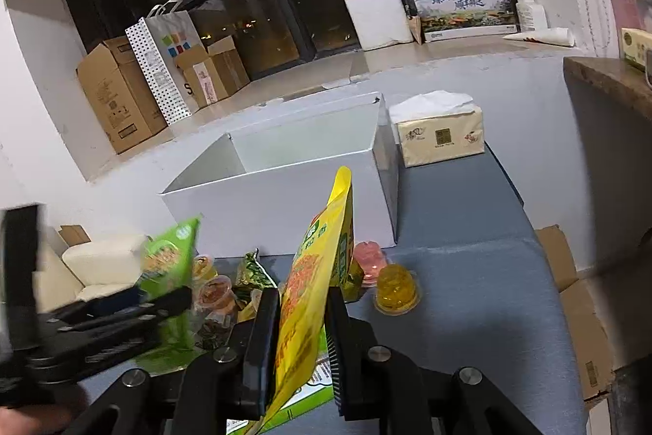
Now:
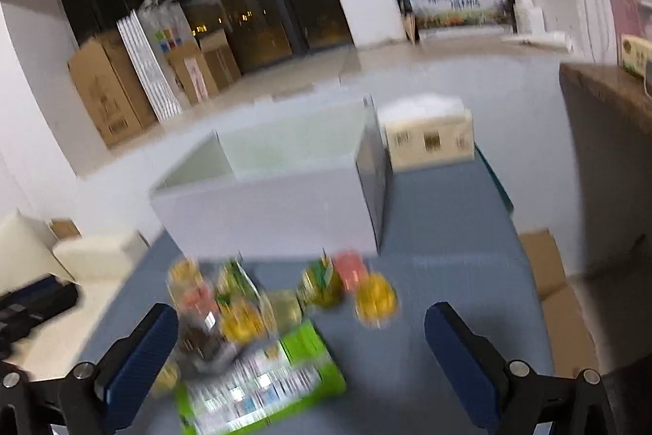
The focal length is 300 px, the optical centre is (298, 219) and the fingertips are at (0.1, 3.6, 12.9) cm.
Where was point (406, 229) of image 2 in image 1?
[421, 221]
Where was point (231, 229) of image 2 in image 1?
[247, 225]
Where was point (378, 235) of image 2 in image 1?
[395, 226]
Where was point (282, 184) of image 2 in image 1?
[300, 175]
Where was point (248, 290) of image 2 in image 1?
[267, 284]
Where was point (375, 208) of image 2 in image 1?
[391, 200]
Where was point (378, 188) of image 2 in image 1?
[392, 182]
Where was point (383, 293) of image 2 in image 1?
[403, 281]
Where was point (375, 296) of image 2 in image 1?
[395, 283]
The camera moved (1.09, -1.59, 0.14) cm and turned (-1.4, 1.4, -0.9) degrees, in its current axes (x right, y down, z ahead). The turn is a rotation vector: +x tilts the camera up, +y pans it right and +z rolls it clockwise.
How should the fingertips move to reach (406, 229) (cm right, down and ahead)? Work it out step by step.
Same point in image 1: (421, 221)
Lens distortion: too large to triangulate
Depth by eye ≈ 33.3 cm
Right of the camera ≈ 12.5 cm
Down from the camera ≈ 1.2 cm
From the fingertips = (right, down, depth) - fingertips = (12.5, 1.2, 33.3) - (0.1, 3.6, 12.9) = (12.4, -2.4, 20.4) cm
Would the fingertips close on that exact spot? no
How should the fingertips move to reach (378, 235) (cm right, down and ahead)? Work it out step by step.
Same point in image 1: (395, 226)
Lens distortion: small
Corrected for the turn = (395, 226) rotated by (1.4, -1.4, 0.9) degrees = (387, 220)
Shift in y = 220 - 235 = -15 px
Pixels from centre = 220 - 219 = 1 px
Depth = (focal length * move down - pixels from centre * move ahead) / shift = (300 * (-1.59) - 1 * 0.14) / (-15) = (-477 - 0.14) / (-15) = -477.14 / (-15) = 31.8 cm
Right of the camera ≈ 8.7 cm
Down from the camera ≈ 1.7 cm
From the fingertips = (right, down, depth) - fingertips = (8.7, 1.7, 31.8) - (0.1, 3.6, 12.9) = (8.6, -1.9, 18.9) cm
Would the fingertips close on that exact spot? no
